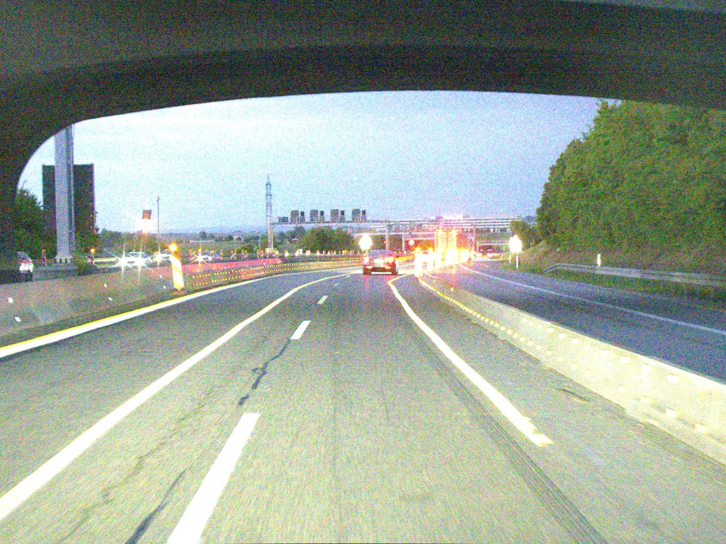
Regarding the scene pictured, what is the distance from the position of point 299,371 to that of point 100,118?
24071 mm

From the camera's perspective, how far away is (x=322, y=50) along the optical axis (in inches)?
1390

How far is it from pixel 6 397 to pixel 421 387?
4.34 metres

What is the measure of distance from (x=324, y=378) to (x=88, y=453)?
641cm

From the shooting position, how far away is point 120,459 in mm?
10845

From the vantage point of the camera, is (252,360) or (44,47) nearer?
(252,360)

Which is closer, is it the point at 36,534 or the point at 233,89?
the point at 36,534

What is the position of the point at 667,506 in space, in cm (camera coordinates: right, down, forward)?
(178, 136, 912)

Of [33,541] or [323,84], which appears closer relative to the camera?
[33,541]

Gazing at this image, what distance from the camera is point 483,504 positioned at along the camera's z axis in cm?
917

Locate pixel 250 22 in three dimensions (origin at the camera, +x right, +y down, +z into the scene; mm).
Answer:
(-2467, -5412, 33958)

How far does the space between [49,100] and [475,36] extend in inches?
429

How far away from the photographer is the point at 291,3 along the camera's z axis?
3430cm

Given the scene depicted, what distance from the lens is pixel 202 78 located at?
40.8 meters

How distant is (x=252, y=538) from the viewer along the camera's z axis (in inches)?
317

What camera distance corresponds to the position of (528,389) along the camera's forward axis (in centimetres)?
1637

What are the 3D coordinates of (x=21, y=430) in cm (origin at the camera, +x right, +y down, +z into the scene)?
(-277, 128, 1257)

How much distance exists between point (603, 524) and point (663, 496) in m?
1.17

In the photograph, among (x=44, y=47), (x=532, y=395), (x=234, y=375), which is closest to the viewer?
(x=532, y=395)

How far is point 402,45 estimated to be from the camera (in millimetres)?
35913

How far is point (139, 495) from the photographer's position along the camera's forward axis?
30.6ft

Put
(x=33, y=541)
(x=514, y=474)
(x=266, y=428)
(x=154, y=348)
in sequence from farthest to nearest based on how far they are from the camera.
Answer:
(x=154, y=348)
(x=266, y=428)
(x=514, y=474)
(x=33, y=541)

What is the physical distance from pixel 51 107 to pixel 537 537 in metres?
32.4
